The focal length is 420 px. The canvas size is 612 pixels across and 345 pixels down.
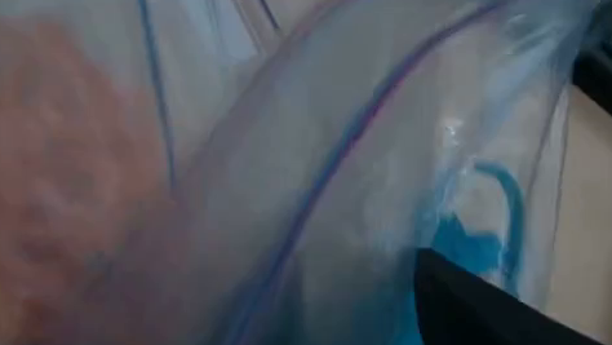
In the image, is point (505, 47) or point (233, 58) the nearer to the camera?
point (233, 58)

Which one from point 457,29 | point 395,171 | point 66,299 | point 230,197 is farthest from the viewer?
point 457,29

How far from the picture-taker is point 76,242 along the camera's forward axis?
118 mm

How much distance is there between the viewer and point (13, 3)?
0.13m

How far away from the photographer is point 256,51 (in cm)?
16.2

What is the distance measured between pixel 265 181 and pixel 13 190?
74 mm

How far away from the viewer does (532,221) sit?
18.8cm

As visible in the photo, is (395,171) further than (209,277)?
Yes

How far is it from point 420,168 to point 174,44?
0.10 meters

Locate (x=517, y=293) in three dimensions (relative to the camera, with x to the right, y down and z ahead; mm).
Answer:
(92, 53, 176)

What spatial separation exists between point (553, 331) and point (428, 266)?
0.03 metres

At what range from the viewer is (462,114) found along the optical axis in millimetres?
183

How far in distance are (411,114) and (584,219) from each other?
115 millimetres

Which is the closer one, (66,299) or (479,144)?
(66,299)

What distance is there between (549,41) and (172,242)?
0.671 feet

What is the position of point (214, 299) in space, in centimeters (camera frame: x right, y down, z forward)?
(-2.8, 3.8, 12.6)

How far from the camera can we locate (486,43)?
20.0cm

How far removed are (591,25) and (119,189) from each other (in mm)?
238

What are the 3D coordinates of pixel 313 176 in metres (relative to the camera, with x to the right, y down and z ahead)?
(0.003, 0.002, 0.155)

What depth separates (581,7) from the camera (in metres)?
0.22

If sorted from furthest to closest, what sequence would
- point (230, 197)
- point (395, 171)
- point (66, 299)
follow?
1. point (395, 171)
2. point (230, 197)
3. point (66, 299)

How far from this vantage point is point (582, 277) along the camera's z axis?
7.87 inches

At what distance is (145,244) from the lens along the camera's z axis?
126 mm
